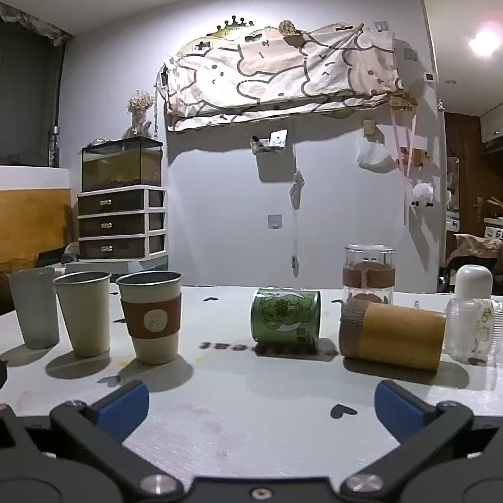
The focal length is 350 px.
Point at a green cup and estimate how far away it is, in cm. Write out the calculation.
Location: (286, 315)
Edge pixels: (250, 314), (320, 320)
Size in the image = √((320 - 250)² + (320 - 314)²) = 70 px
Physical size ≈ 8.5 cm
Distance from the camera = focal length × physical size / size in the image = 350 × 8.5 / 70 = 42.5 cm
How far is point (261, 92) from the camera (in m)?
1.17
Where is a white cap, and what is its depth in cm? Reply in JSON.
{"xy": [473, 283], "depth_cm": 44.2}
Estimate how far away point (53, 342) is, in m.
0.45
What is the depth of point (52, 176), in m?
1.34
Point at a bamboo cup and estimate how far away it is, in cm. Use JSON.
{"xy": [394, 329], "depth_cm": 35.8}
